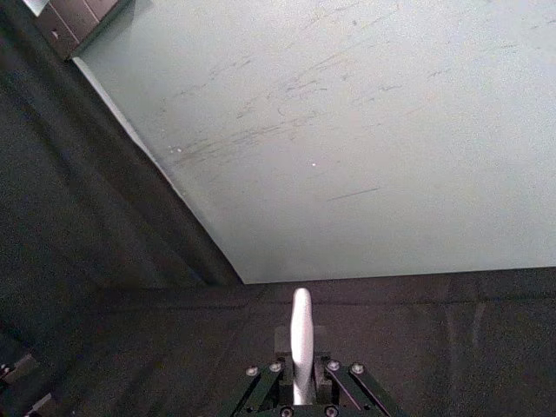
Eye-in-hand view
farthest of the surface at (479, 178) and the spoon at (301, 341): the surface at (479, 178)
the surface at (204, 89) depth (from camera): 0.717 m
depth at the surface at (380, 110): 0.603 m
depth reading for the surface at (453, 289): 0.344 m
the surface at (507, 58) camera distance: 0.489 m
